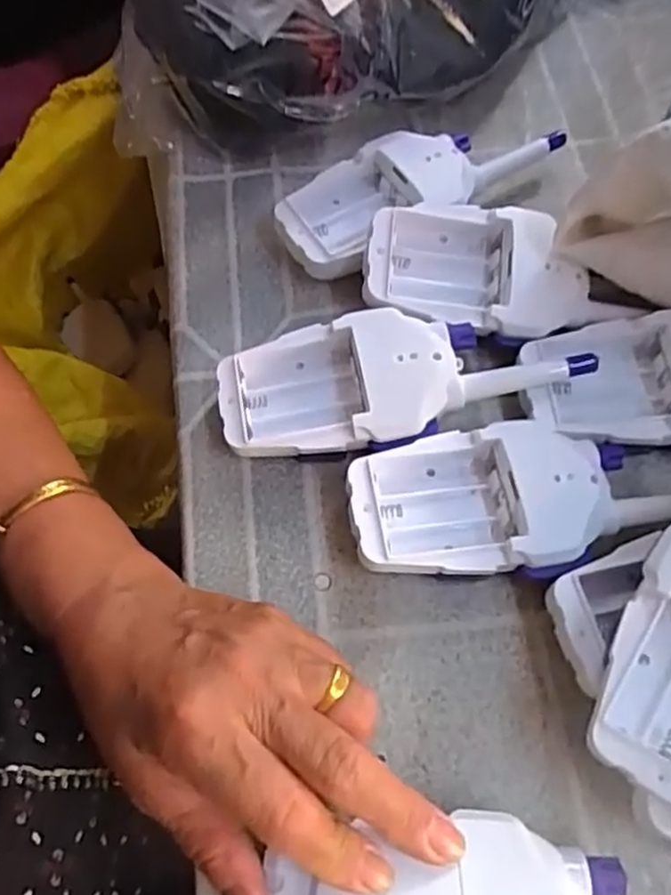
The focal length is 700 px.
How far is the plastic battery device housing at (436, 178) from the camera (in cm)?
38.6
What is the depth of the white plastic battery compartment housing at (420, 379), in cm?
32.3
